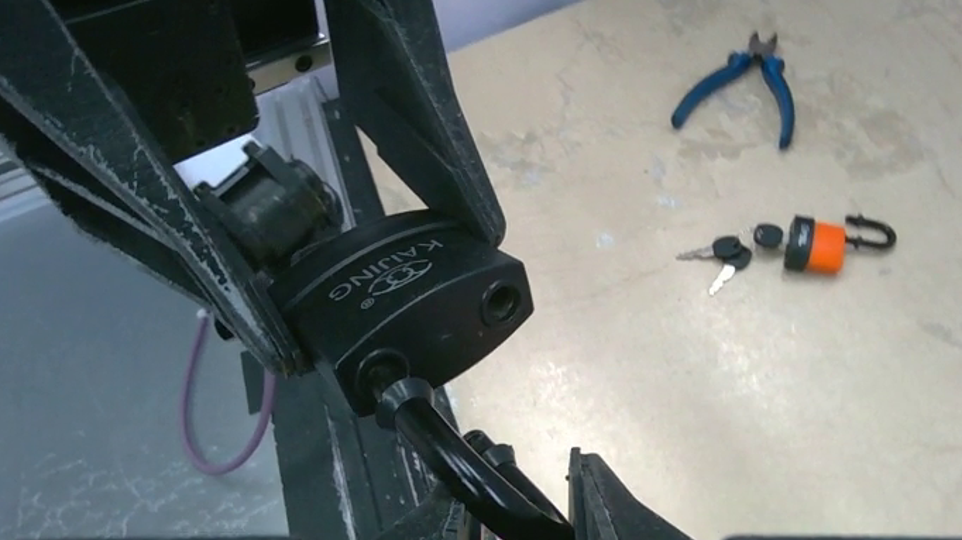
[request] Under the rule 'ignore the black padlock at (405, 293) unless it is the nearer of it and the small orange padlock at (816, 244) to the lens', is the black padlock at (405, 293) ignored?
[reply] No
[request] Counting pixel columns from the left edge, does the small orange padlock at (816, 244) come before the middle column?
[reply] No
[request] Would pushing the black padlock at (405, 293) away from the small orange padlock at (816, 244) send it rightward in this image?
[reply] No
[request] Towing the small orange padlock at (816, 244) and the black padlock at (405, 293) away from the lens together, is the small orange padlock at (816, 244) the trailing one?
[reply] No
